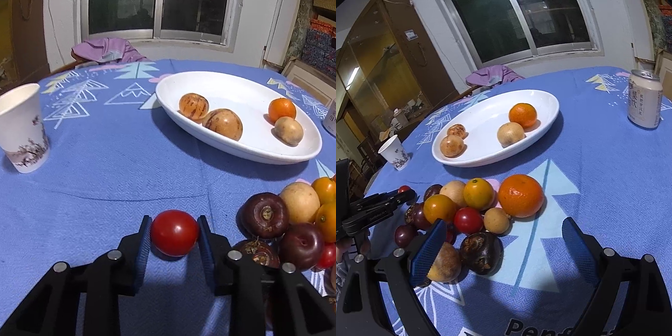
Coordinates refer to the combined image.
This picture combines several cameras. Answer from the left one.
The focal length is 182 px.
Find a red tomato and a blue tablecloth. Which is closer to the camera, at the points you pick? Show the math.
Red tomato: at (174, 232), depth: about 10.3 cm
Blue tablecloth: at (106, 189), depth: about 15.5 cm
Compare the depths: 10.3 < 15.5
Closer to the camera: red tomato
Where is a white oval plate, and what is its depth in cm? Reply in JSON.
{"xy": [238, 150], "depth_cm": 15.8}
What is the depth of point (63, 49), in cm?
84.3
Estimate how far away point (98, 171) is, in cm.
16.8
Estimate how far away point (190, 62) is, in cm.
44.1
